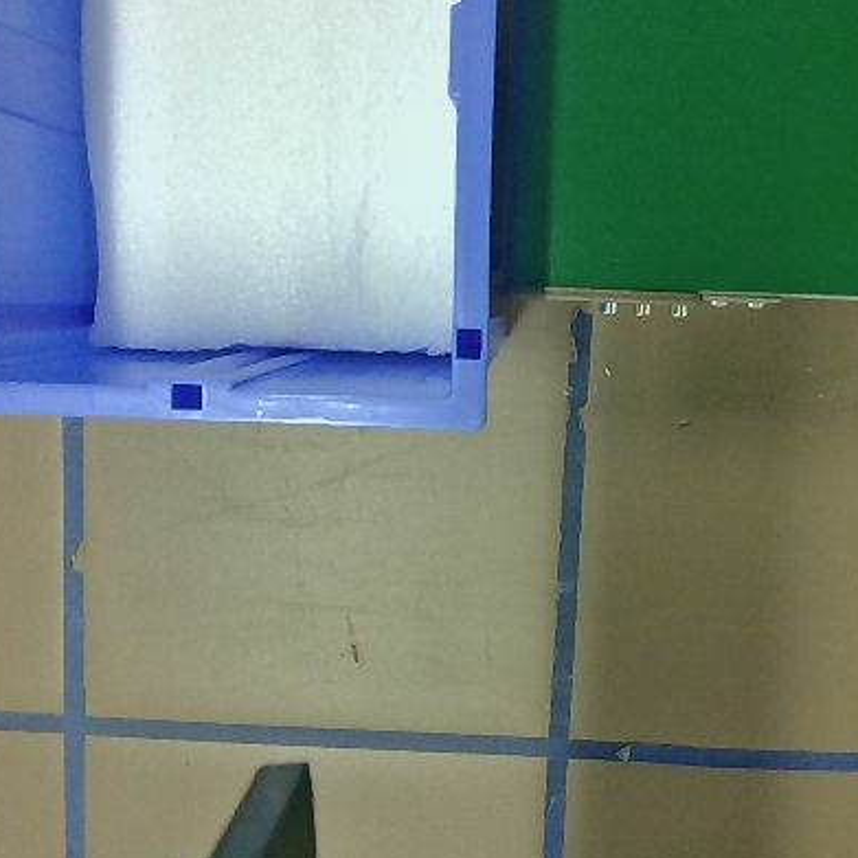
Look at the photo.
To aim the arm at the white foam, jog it 0.126 m to the left and 0.151 m up.
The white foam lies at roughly 0.433 m from the camera.
